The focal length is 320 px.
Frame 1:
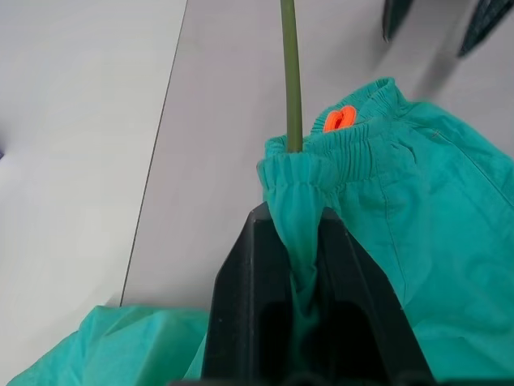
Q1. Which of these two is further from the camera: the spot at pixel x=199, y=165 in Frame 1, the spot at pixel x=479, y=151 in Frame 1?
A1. the spot at pixel x=199, y=165 in Frame 1

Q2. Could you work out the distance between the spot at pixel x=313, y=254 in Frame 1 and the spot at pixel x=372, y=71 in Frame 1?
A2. approx. 26.6 cm

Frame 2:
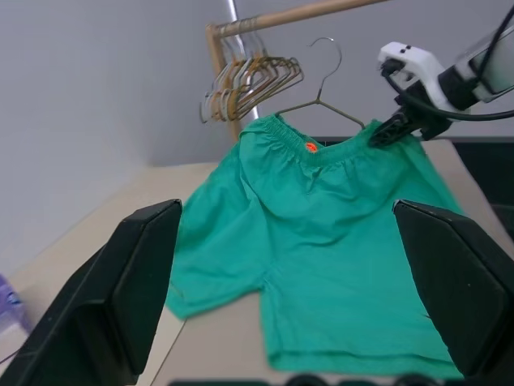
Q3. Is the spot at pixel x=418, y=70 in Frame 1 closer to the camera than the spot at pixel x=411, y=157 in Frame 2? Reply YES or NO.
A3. YES

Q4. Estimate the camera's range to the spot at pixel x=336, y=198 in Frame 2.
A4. approx. 44.5 cm

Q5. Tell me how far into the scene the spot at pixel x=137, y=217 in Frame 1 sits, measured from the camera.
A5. approx. 28.7 cm

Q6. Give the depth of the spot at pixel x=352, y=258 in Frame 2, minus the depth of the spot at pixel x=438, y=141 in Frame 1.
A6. 18.2 cm

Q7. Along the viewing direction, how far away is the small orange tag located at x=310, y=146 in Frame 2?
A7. approx. 46.3 cm

